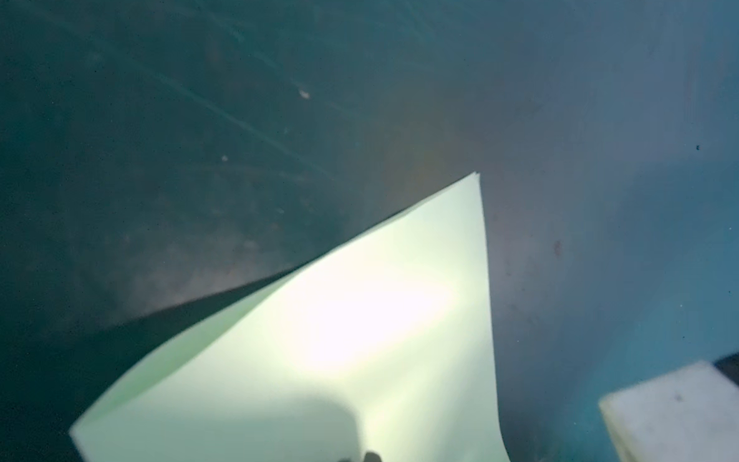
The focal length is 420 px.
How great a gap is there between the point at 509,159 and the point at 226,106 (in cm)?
8.1

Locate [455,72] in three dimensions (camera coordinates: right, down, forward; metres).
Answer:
(0.020, -0.034, 0.097)

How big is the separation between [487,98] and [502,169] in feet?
0.07

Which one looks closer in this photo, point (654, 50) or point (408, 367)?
point (408, 367)

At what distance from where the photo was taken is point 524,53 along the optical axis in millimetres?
113

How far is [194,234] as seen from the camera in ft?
0.21

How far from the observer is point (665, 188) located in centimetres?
21.4

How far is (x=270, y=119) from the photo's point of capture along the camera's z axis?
6.9 cm

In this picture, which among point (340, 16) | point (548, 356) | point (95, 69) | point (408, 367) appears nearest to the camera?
point (95, 69)

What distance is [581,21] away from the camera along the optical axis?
0.423 feet

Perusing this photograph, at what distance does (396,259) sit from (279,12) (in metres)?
0.05

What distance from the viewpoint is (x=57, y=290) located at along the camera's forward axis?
0.179ft

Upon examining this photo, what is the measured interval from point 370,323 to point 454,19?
66mm

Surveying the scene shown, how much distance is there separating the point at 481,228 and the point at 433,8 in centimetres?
5.4

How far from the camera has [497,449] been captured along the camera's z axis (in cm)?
14.3

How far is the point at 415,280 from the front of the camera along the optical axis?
99mm

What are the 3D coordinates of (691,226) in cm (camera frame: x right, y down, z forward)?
(19.4, -0.3, 25.8)

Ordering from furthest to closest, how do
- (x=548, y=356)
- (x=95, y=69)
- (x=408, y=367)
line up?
(x=548, y=356)
(x=408, y=367)
(x=95, y=69)

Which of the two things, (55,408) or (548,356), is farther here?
(548,356)

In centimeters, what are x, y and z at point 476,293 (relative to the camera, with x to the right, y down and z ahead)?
(3.0, 1.6, 11.8)

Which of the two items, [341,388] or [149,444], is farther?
[341,388]

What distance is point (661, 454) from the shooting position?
0.253 ft

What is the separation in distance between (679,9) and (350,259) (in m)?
0.19
